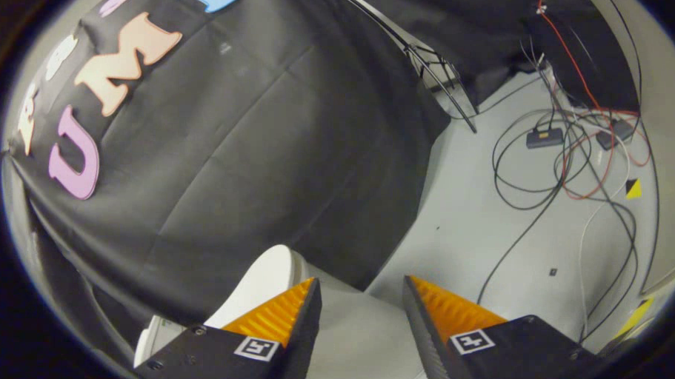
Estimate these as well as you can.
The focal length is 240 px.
I need to know if the pale floor at (476,222) is closer than 20cm to the camera.
A) No
B) Yes
A) No
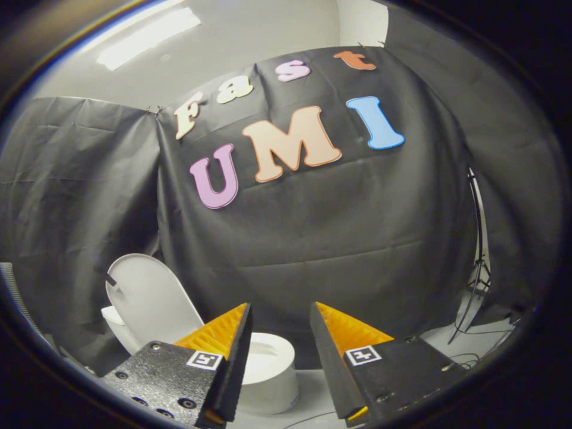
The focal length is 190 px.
I need to know if the spot at (183,154) is closer than 200cm to the camera.
A) No
B) Yes
B) Yes
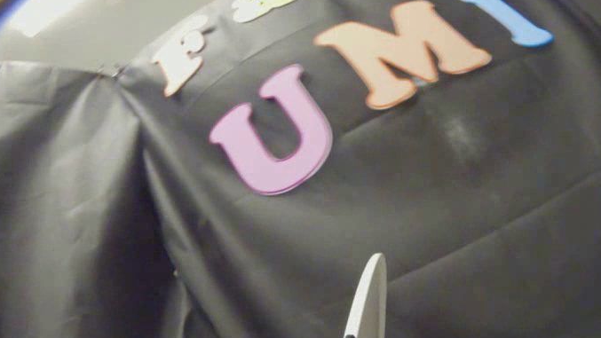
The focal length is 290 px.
I need to know if the spot at (270,25) is closer than 60cm to the camera.
A) No
B) Yes
A) No
